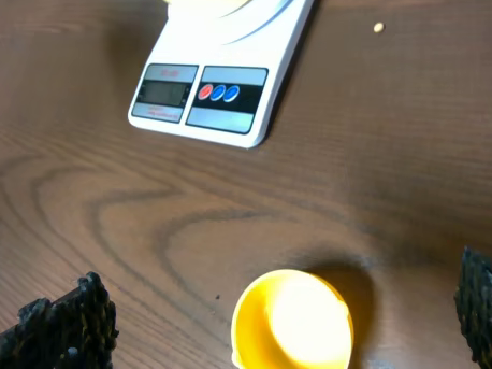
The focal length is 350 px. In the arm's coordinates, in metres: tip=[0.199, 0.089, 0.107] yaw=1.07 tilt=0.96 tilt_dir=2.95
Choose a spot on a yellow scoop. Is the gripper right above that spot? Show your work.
Yellow scoop: at (292, 330)
Where the gripper would land: (346, 323)
Error right in the image ≈ -0.036 m
Error up in the image ≈ -0.003 m
Image right, in the arm's axes = (cos(yaw), sin(yaw)) = (cos(1.07), sin(1.07)) = (0.480, 0.877)
Image up, in the arm's axes = (-sin(yaw), cos(yaw)) = (-0.877, 0.480)
Move = error right × image right + error up × image up = -0.036 × (0.480, 0.877) + (-0.003) × (-0.877, 0.480) = (-0.015, -0.033) m
Target = tip + move = (0.199, 0.089) + (-0.015, -0.033) = (0.184, 0.056) m
Distance to move = √((-0.015)² + (-0.033)²) = 0.036 m
Lined up (within 0.02 m)? 0.036 ≥ 0.02, so no
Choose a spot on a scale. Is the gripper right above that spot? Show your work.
Scale: at (208, 87)
Where the gripper would land: (346, 323)
Error right in the image ≈ -0.100 m
Error up in the image ≈ 0.182 m
Image right, in the arm's axes = (cos(yaw), sin(yaw)) = (cos(1.07), sin(1.07)) = (0.480, 0.877)
Image up, in the arm's axes = (-sin(yaw), cos(yaw)) = (-0.877, 0.480)
Move = error right × image right + error up × image up = -0.100 × (0.480, 0.877) + 0.182 × (-0.877, 0.480) = (-0.208, 0.000) m
Target = tip + move = (0.199, 0.089) + (-0.208, 0.000) = (-0.009, 0.089) m
Distance to move = √((-0.208)² + 0.000²) = 0.208 m
Lined up (within 0.02 m)? 0.208 ≥ 0.02, so no
